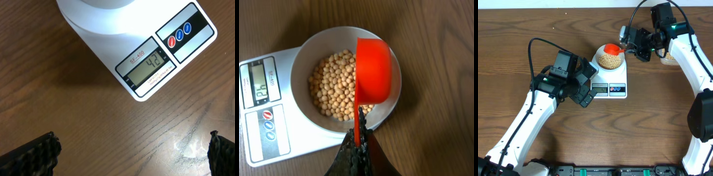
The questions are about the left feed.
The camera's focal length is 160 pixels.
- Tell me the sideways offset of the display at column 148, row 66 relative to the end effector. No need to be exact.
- 18 mm to the right
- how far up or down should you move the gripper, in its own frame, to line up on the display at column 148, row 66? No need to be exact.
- 4 mm up
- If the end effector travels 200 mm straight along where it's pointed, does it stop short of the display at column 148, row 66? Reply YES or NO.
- NO
